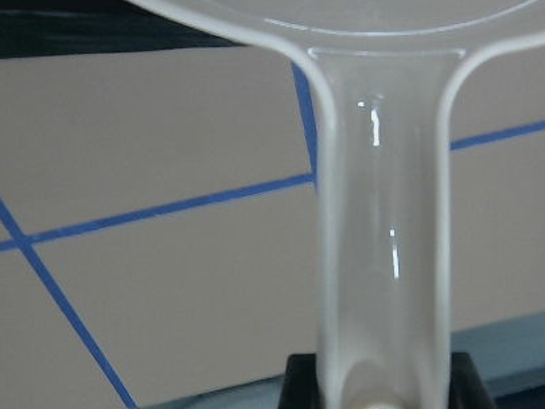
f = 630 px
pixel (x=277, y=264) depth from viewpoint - 0.547m.
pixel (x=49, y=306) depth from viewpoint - 0.545m.
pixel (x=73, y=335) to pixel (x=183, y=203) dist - 0.175m.
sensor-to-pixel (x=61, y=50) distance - 0.313m.
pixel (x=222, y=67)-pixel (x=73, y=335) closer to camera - Pixel (x=222, y=67).
